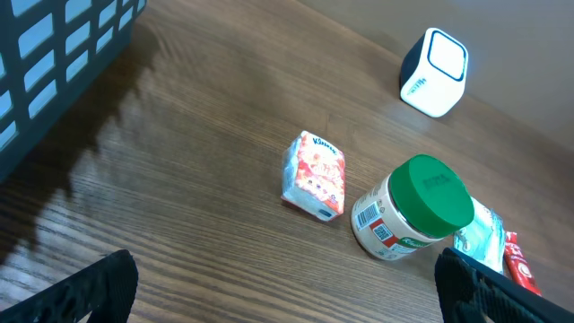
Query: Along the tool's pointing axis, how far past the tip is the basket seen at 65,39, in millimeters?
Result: 106mm.
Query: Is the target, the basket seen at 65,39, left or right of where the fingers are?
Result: Left.
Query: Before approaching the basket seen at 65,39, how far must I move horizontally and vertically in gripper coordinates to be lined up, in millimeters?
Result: 126mm to the left / 63mm up.
